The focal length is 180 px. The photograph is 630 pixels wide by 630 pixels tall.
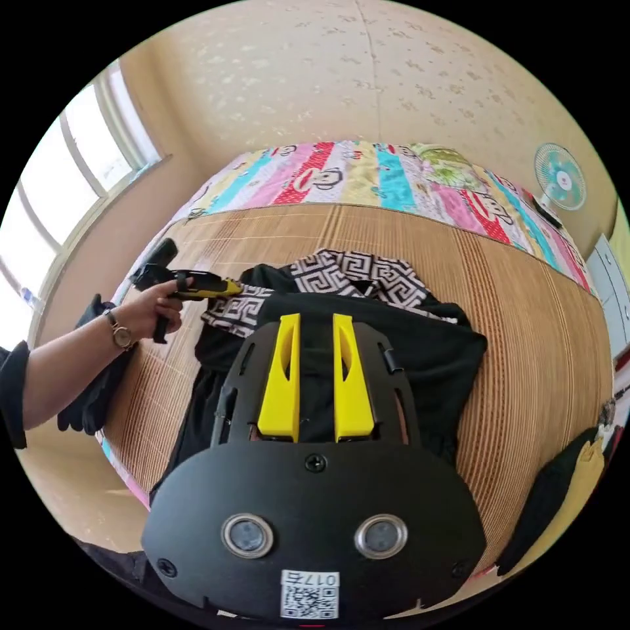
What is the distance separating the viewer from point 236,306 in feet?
0.96

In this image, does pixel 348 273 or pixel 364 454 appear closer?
pixel 364 454

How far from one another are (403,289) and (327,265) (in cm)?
14.0

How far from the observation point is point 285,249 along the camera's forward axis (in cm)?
37.6

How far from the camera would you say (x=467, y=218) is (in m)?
0.38

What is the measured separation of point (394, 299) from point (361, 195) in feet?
1.17

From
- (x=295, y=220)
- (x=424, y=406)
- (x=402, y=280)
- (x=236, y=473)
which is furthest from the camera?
(x=295, y=220)

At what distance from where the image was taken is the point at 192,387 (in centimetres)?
27.1

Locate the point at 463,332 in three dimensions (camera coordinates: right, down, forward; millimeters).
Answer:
(230, 17, 234)

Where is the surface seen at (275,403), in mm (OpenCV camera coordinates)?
(-16, 32, 67)

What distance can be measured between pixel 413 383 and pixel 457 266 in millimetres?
277

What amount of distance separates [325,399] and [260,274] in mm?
244

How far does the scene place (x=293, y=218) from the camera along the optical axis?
16.61 inches

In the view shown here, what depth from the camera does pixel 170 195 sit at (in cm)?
81.6

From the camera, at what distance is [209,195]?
0.62m

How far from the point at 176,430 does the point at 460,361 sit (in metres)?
0.48

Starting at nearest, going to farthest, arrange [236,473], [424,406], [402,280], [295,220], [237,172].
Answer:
[236,473]
[424,406]
[402,280]
[295,220]
[237,172]

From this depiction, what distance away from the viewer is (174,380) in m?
0.28

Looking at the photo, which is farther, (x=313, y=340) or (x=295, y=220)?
(x=295, y=220)

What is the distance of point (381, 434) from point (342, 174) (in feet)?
2.38

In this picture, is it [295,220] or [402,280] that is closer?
[402,280]

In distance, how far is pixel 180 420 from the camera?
0.804 ft

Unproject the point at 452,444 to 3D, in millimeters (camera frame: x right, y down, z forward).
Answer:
(188, 169, 178)
